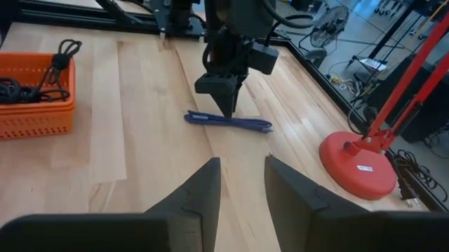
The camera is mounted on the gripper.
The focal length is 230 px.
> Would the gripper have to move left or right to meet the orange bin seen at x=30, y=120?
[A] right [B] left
[B] left
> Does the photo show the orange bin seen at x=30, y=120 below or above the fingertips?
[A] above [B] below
[A] above
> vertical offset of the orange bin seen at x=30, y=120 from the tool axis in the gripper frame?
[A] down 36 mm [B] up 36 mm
[A] down 36 mm
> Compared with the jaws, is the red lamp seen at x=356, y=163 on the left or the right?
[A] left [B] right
[B] right
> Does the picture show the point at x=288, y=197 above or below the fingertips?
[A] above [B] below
[B] below
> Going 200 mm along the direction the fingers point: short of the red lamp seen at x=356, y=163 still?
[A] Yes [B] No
[A] Yes
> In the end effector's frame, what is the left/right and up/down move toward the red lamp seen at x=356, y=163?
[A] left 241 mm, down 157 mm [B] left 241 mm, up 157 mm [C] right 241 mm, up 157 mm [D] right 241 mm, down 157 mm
[D] right 241 mm, down 157 mm
